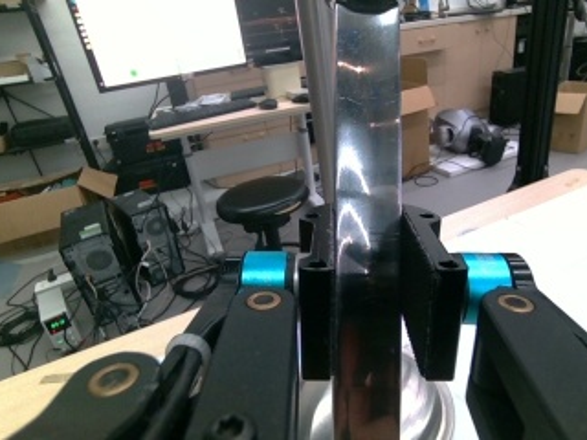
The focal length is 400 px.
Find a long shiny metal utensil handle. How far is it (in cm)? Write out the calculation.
Location: (365, 184)
Edges: (332, 220), (400, 220)
Span in the image = 400 − 332 = 68 px
True span ≈ 1.6 cm
Depth = focal length × true span / span in the image = 400 × 1.6 / 68 = 9.4 cm
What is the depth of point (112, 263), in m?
1.405
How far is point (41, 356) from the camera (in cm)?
142.6
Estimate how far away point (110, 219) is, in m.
1.498
